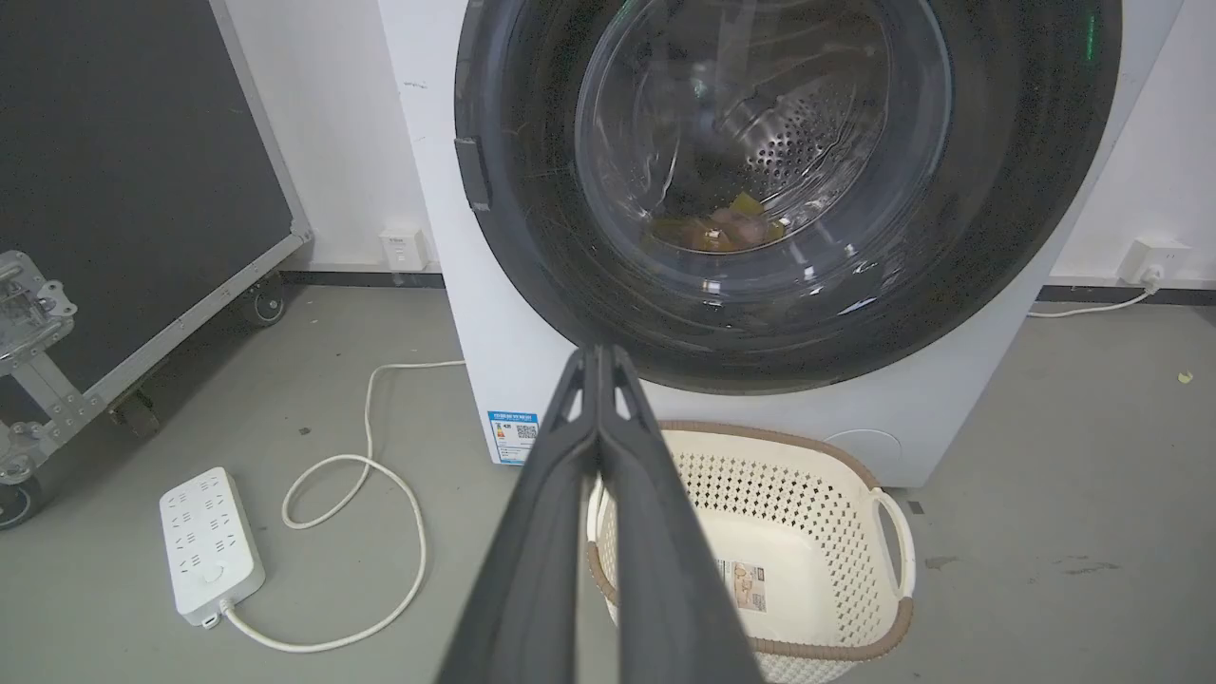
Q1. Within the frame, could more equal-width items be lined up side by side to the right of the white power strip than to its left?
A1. yes

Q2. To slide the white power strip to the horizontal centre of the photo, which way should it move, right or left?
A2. right

